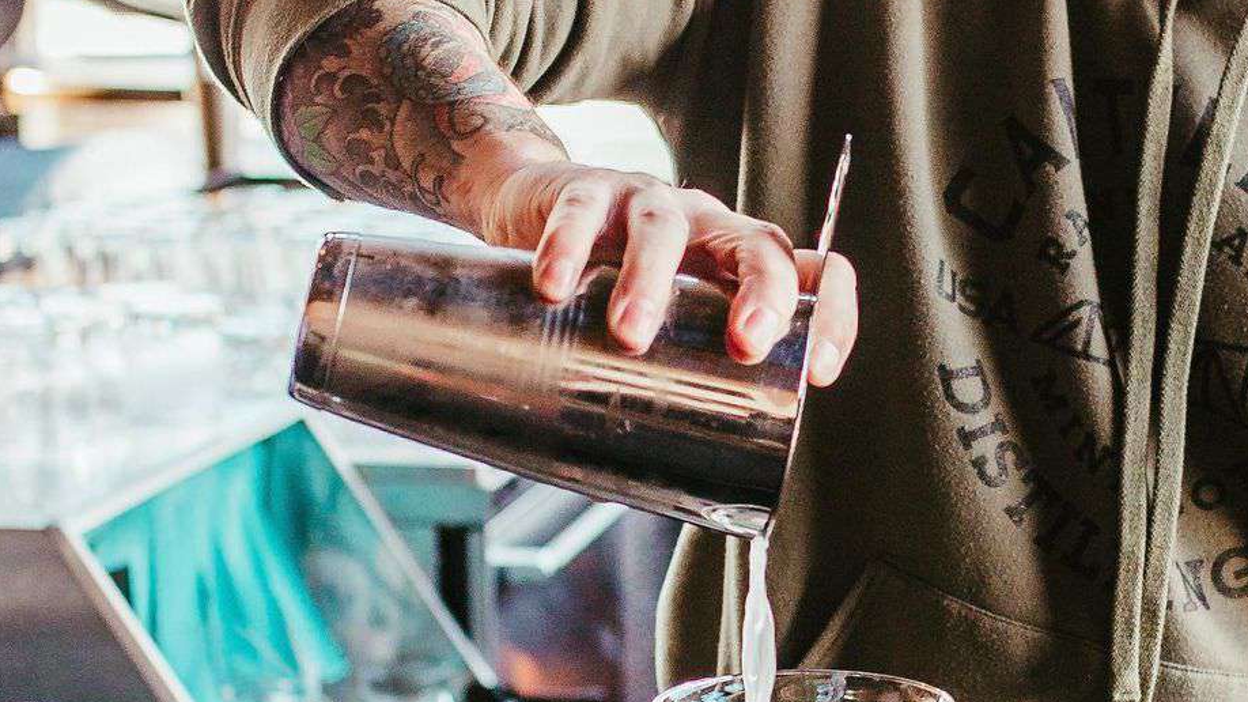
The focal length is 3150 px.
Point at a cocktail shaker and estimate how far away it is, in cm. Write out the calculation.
Pixel: (555, 376)
Edge pixels: (303, 314), (797, 433)
Apparent size = √((797 − 303)² + (433 − 314)²) = 508 px
Actual size ≈ 16.9 cm
Distance from the camera = focal length × actual size / apparent size = 3150 × 16.9 / 508 = 104.8 cm
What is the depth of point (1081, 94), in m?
1.190
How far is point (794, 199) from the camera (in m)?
1.211
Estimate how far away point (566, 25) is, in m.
1.204
